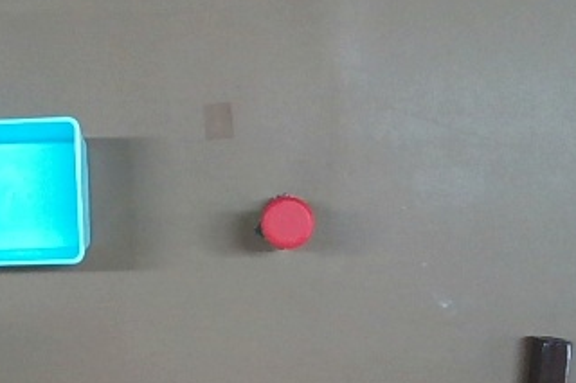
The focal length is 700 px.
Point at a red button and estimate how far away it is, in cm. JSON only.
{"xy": [287, 222], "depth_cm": 51.0}
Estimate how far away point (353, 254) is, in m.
0.589
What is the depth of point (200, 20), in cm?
57.7
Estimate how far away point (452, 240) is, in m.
0.587
